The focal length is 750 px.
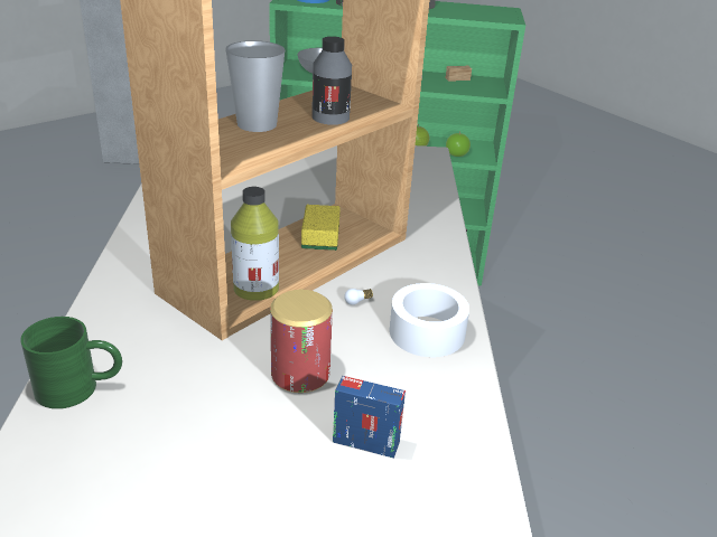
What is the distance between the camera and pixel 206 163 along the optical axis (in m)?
0.869

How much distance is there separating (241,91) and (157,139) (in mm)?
132

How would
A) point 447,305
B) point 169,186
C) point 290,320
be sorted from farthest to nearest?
point 447,305 → point 169,186 → point 290,320

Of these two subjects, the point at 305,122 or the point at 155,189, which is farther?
the point at 305,122

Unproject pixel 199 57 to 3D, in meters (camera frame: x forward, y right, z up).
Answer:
(0.802, -0.169, 0.225)

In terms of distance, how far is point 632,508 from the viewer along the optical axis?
1.833 metres

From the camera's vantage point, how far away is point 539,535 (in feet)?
5.751

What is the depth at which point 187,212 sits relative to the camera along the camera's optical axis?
93.8 centimetres

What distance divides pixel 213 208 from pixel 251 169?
2.69 inches

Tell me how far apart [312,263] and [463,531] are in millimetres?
509

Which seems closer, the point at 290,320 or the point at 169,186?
the point at 290,320

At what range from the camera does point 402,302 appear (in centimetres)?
101.5

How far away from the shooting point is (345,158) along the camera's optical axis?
1258 millimetres

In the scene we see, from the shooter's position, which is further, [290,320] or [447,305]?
[447,305]

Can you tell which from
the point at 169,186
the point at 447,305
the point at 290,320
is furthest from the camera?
the point at 447,305

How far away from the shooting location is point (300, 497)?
31.13 inches

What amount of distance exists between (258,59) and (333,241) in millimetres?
330

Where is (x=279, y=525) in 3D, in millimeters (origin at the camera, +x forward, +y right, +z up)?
(760, -80, -260)

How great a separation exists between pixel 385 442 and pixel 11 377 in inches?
64.25

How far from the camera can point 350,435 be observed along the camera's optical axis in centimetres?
84.4

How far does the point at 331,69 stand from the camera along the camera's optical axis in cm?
100.5

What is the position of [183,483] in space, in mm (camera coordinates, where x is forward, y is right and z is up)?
(798, -186, -229)

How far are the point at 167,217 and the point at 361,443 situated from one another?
0.388 metres
